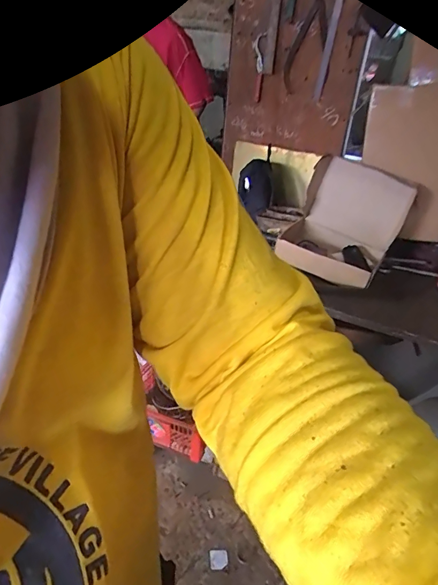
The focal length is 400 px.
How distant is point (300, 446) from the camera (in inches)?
6.29

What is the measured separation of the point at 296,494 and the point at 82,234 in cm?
14.1

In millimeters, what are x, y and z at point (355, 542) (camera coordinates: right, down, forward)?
(42, 77, 126)

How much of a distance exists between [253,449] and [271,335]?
0.061m

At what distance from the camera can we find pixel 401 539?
0.118 meters

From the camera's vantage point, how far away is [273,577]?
1.183 m

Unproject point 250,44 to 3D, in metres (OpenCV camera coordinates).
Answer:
(0.131, -1.021, 1.662)

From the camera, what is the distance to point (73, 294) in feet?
0.619

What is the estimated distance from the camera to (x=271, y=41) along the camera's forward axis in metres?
1.605

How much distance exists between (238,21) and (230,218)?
182.1 cm

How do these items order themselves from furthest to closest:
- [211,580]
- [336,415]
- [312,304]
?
1. [211,580]
2. [312,304]
3. [336,415]

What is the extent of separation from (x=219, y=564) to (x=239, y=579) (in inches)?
2.63

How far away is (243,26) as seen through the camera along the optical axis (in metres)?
1.654

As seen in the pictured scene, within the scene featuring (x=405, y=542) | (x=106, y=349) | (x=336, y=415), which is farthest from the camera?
(x=106, y=349)

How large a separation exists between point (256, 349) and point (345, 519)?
0.316 ft

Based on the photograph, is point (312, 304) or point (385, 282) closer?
point (312, 304)

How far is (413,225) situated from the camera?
3.896 feet

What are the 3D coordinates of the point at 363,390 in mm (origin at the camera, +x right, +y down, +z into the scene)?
(62, 42, 173)

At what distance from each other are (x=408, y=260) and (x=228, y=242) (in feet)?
3.885

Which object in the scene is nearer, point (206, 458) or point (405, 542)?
point (405, 542)

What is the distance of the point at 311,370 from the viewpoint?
0.615 ft

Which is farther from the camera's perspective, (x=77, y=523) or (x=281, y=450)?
(x=77, y=523)

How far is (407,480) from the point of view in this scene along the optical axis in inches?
5.24
